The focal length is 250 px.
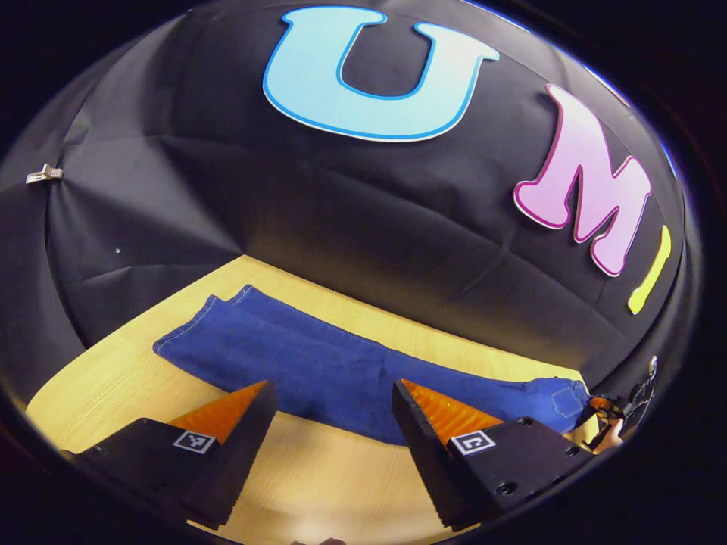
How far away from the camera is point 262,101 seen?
0.854 feet

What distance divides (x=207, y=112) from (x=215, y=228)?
29.7cm

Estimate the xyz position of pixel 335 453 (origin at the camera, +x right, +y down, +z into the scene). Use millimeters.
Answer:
(-24, 233, 202)

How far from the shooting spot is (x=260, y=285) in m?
0.44

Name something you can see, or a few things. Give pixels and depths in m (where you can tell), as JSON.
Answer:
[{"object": "legs", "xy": [307, 363], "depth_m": 0.318}, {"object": "cuffs", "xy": [195, 328]}]

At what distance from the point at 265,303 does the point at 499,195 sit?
0.43 metres

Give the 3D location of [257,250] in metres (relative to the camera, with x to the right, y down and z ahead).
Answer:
(-0.224, -0.053, 0.480)

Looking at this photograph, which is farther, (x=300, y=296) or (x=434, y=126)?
(x=300, y=296)

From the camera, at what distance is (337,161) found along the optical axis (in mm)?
320

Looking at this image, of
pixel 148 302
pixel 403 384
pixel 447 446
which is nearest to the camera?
pixel 447 446

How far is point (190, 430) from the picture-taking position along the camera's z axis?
0.212 feet

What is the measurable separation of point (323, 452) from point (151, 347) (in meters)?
0.27

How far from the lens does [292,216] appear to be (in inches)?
15.97

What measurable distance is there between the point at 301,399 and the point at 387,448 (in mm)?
134

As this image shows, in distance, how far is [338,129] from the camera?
280 mm

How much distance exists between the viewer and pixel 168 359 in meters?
0.22

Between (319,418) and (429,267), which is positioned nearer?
(319,418)

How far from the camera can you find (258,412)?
106 mm
